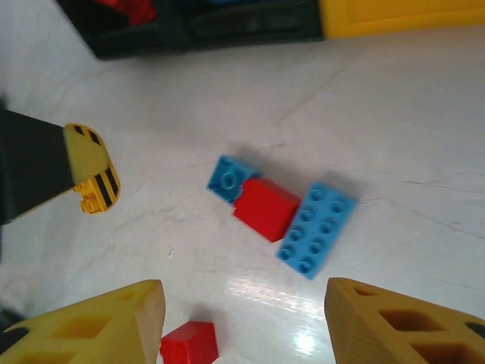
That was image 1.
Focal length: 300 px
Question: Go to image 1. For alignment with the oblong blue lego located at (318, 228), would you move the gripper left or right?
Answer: right

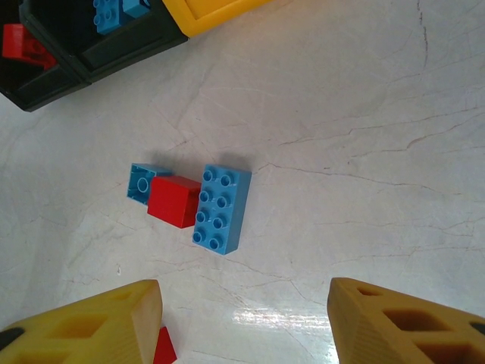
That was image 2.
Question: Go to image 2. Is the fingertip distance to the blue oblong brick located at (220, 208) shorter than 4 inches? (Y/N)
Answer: N

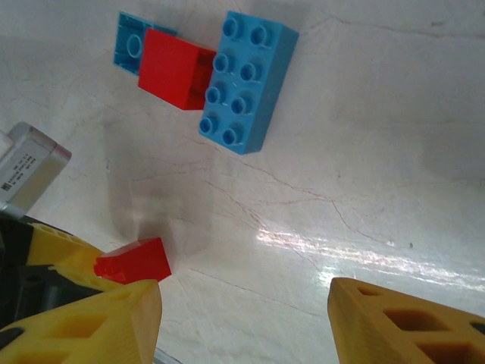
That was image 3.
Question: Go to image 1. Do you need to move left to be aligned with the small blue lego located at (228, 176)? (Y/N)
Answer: Y

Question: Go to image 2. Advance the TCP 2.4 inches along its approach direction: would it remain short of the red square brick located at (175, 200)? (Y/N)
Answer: Y

